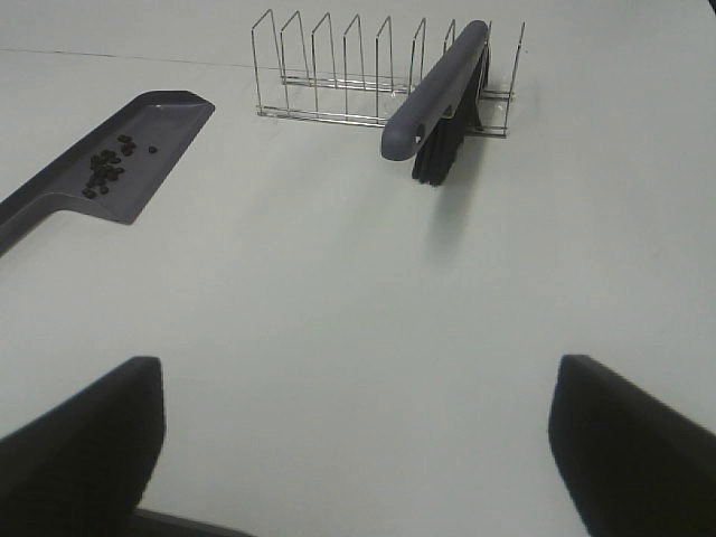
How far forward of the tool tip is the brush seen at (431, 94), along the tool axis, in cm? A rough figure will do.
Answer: ~38 cm
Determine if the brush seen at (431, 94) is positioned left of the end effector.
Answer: No
